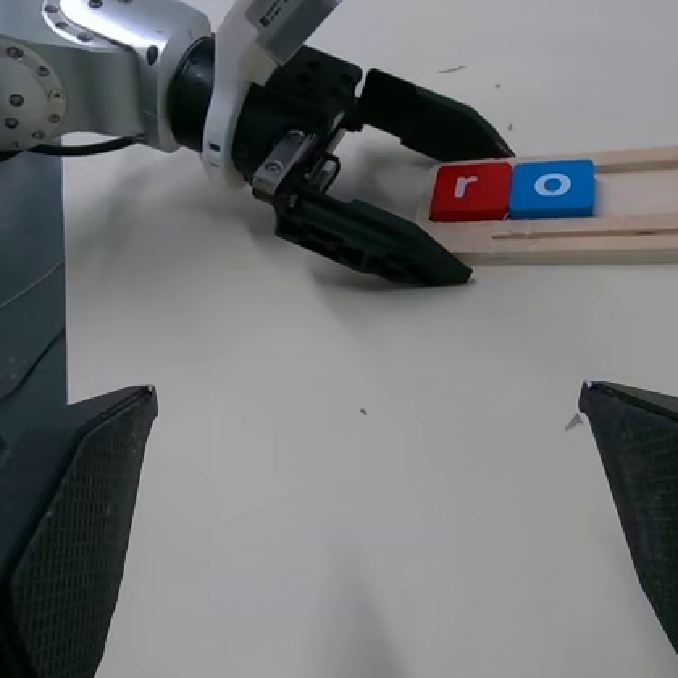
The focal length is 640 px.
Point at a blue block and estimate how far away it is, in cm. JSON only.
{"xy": [548, 189], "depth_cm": 25.5}
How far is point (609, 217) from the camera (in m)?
0.247
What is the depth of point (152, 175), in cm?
37.2
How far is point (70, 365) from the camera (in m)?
0.293
